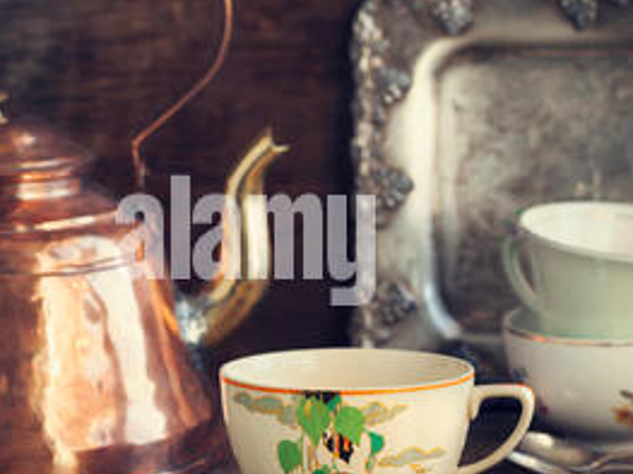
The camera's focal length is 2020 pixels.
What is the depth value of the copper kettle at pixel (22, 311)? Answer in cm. Depth: 88.7 centimeters.
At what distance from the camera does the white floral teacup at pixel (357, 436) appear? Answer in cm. Around 80.3 centimeters.
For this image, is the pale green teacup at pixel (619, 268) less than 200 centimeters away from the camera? yes
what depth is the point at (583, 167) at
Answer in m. It's about 1.044 meters away.
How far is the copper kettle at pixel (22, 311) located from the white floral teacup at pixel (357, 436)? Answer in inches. About 6.8 inches, straight-line.
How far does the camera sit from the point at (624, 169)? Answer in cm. About 104.1 centimeters.
